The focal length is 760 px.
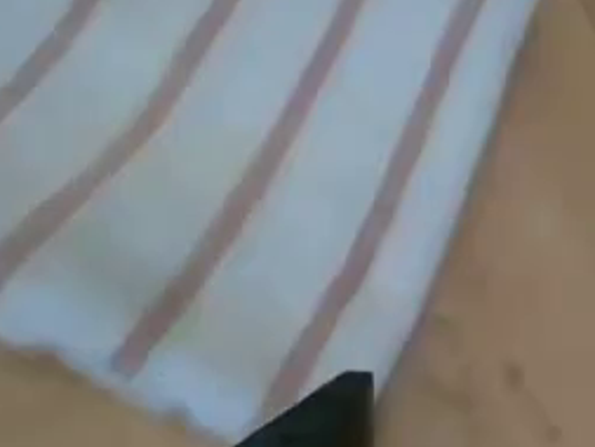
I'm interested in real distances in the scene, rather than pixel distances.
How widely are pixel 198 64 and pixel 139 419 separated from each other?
0.096 m

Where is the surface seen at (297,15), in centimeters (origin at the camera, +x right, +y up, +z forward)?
(0.1, 5.9, 22.6)

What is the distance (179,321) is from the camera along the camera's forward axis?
18.2cm

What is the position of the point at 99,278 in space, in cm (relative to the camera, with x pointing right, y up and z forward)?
(-4.3, -1.3, 18.3)

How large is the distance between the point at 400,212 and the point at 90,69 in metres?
0.091

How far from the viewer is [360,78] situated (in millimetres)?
216

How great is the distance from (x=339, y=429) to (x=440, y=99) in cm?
14.7

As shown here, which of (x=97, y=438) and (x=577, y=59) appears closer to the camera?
(x=97, y=438)

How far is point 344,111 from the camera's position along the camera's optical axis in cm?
21.3

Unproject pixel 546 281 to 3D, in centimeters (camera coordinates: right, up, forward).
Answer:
(7.0, -1.6, 20.5)

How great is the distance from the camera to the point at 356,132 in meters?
0.210

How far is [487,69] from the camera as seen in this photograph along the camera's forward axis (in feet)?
0.705

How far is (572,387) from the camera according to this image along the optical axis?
0.190 meters

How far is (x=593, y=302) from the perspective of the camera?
202 mm

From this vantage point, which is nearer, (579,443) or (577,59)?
(579,443)

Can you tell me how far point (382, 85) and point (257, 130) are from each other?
0.037m

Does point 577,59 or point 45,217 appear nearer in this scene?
point 45,217

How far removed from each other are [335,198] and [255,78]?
4.2 centimetres

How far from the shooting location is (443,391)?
0.622 feet

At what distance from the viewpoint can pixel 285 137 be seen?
0.689 ft

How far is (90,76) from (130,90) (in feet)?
0.037
